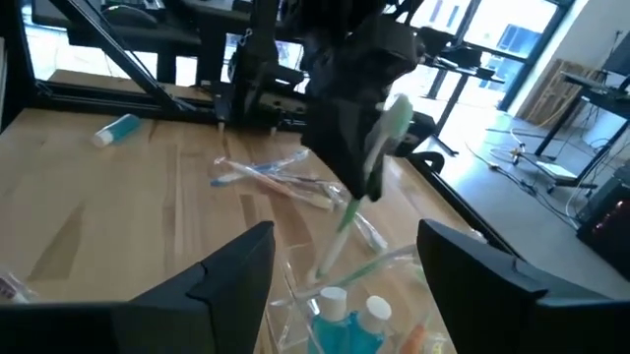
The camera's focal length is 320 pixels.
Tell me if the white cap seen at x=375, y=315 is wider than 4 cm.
no
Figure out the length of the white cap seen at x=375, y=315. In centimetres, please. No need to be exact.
3 cm
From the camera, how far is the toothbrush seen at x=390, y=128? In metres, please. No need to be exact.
0.26 m
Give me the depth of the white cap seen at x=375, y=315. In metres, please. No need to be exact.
0.25 m
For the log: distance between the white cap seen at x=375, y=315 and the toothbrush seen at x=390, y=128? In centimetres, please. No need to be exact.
15 cm
